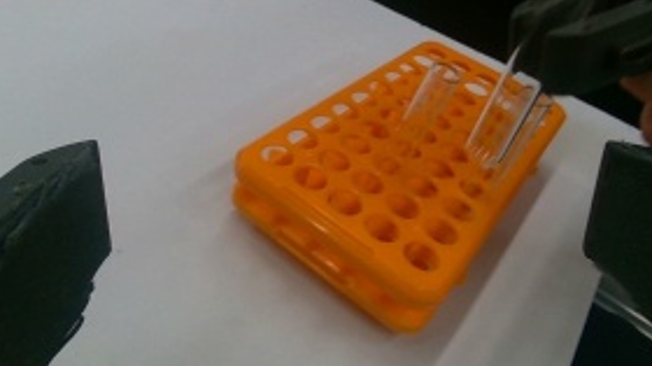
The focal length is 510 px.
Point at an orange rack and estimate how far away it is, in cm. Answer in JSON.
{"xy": [385, 215], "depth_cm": 25.3}
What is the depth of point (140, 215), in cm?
28.4
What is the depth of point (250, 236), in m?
0.29
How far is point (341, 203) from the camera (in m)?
0.26
